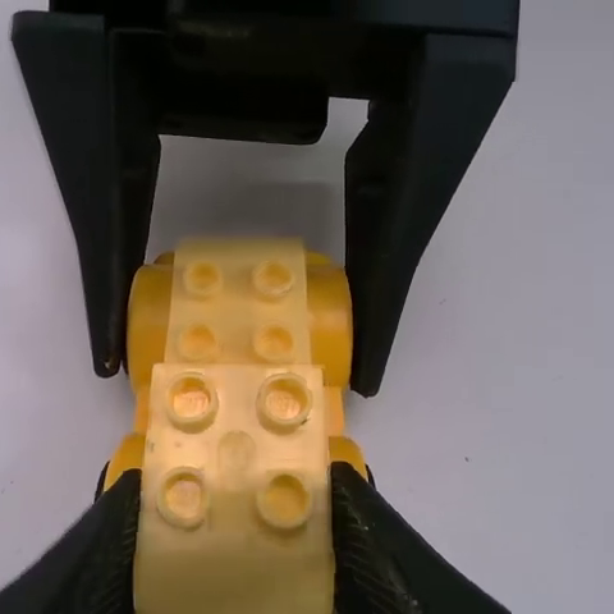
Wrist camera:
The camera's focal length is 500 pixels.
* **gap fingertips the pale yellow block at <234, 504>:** 1.3 centimeters
